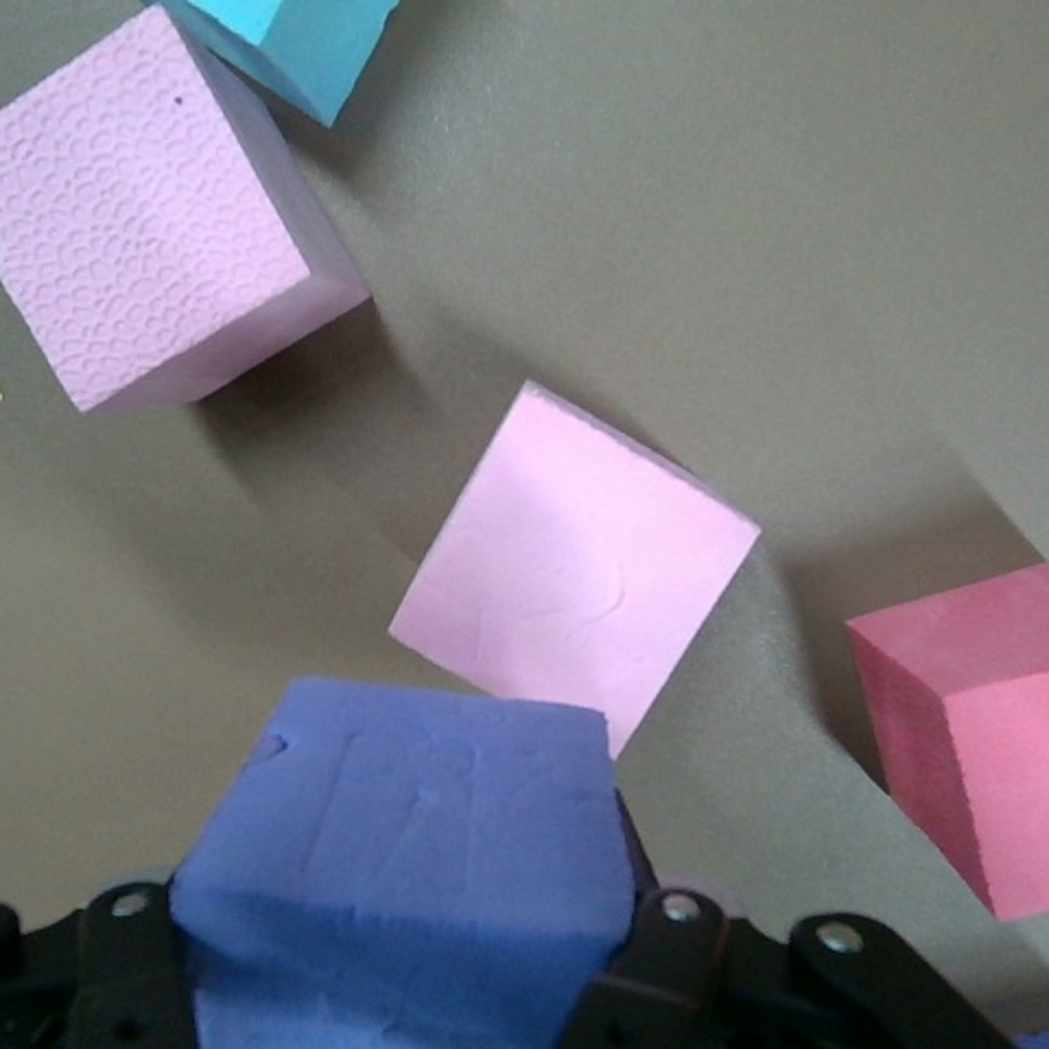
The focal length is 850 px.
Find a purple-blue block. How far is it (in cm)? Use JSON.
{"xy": [405, 875], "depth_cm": 11.1}
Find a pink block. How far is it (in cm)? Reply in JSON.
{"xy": [1023, 687], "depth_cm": 18.5}
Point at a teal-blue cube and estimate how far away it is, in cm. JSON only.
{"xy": [304, 49], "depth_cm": 18.7}
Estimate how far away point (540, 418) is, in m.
0.179
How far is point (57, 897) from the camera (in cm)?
27.6
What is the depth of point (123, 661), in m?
0.258
